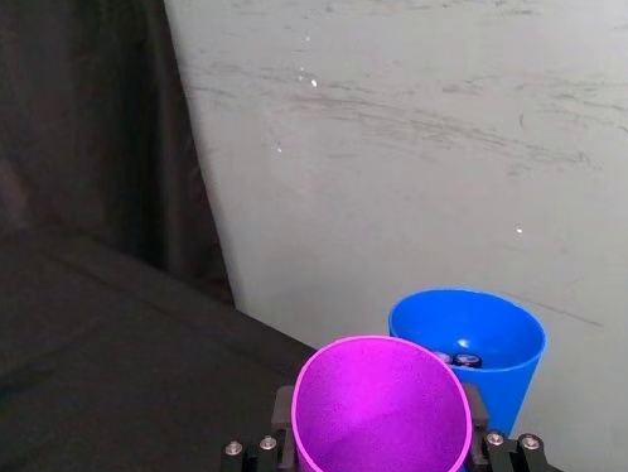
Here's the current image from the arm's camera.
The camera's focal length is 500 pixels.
[request] Check whether the distance from the camera to the dark curtain at (53,104) is below 54 centimetres.
[reply] No
[request] How far is the spot at pixel (612,173) from the spot at pixel (100,46) in centimetres?
[reply] 71.7
[request] At what distance from the camera does the spot at pixel (365,246) appear in centimetres?
[reply] 75.7
